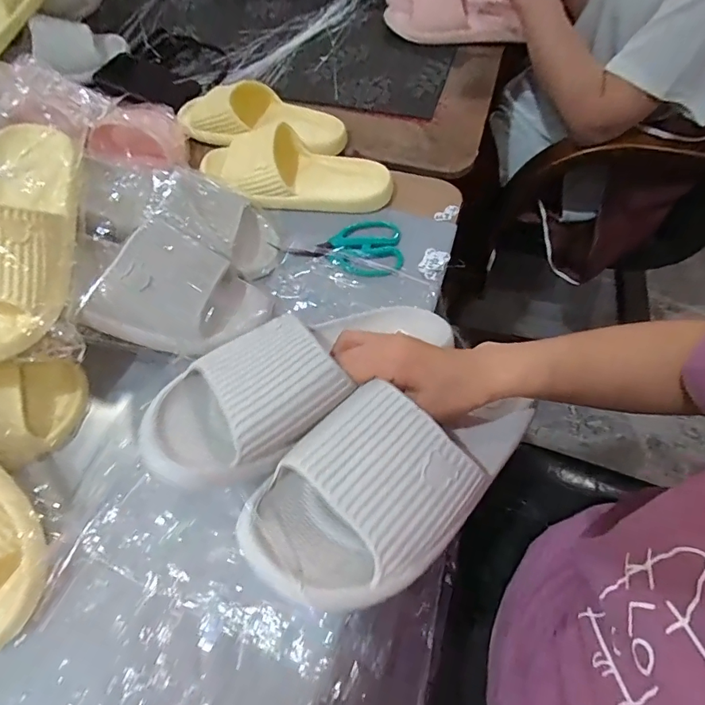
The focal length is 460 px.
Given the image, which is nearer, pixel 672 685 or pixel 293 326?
pixel 672 685

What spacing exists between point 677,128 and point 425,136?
0.42 m

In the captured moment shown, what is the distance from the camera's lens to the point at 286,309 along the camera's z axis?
503 mm

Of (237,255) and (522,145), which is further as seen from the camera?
(522,145)

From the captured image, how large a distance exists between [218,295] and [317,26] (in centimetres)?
72.3

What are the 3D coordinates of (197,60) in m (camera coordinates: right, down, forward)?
(-0.271, -0.511, 0.805)

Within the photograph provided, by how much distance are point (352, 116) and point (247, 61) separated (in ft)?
0.86

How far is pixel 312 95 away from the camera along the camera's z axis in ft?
2.47

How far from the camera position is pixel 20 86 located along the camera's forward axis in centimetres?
51.6

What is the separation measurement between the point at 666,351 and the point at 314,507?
0.942ft

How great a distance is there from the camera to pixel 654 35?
64.3 centimetres

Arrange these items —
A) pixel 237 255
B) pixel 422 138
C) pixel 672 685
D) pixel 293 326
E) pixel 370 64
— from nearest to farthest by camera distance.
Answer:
1. pixel 672 685
2. pixel 293 326
3. pixel 237 255
4. pixel 422 138
5. pixel 370 64

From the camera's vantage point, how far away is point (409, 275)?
0.52 metres

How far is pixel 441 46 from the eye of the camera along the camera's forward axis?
0.81 metres

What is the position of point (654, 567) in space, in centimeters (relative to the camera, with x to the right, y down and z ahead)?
(15.9, 11.3, 24.1)

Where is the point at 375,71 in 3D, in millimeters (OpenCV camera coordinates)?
(38, -475, 777)

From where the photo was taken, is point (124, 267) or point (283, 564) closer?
point (283, 564)

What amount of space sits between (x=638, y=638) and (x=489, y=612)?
0.28m

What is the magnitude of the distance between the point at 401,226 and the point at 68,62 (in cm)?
58.0

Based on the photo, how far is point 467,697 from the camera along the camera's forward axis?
448mm

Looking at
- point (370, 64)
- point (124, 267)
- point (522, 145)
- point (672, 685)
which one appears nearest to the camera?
point (672, 685)

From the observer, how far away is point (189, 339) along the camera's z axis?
1.439 ft

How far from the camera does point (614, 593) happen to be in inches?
10.48
